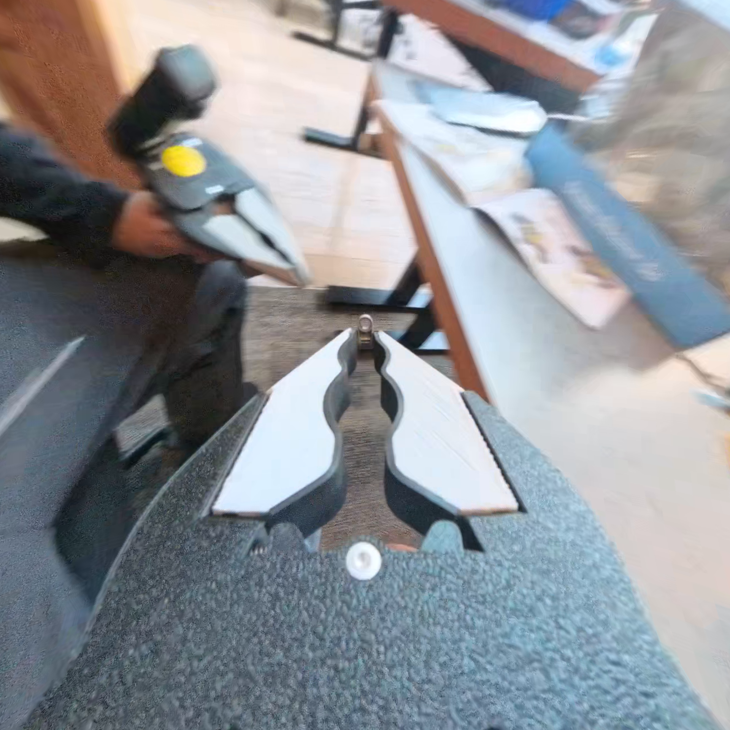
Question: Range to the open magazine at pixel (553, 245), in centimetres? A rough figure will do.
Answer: 34 centimetres, roughly.

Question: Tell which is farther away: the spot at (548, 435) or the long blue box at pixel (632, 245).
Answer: Probably the long blue box at pixel (632, 245).

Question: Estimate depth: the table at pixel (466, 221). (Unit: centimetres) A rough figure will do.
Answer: Looks like 31 centimetres.

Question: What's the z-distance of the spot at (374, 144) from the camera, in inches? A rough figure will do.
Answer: I'd say 56 inches.

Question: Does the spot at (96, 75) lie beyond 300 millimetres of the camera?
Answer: Yes

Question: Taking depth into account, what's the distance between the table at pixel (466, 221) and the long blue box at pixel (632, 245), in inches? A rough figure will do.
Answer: 8 inches or so.

